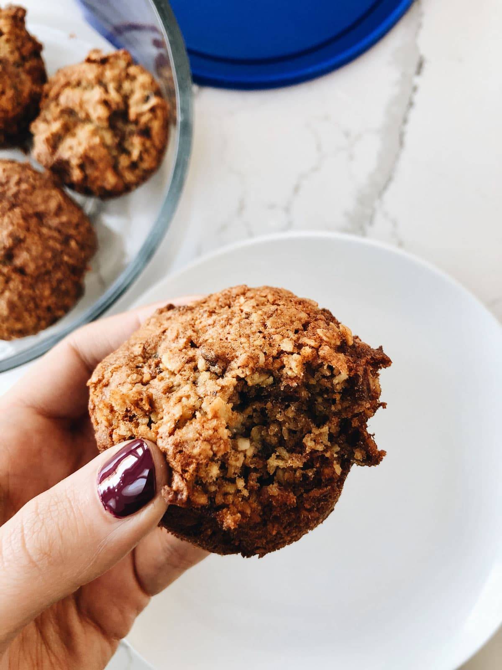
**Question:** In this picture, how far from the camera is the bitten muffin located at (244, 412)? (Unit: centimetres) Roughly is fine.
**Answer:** ~18 centimetres

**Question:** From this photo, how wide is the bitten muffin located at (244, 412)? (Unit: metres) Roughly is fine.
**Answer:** ~0.06 metres

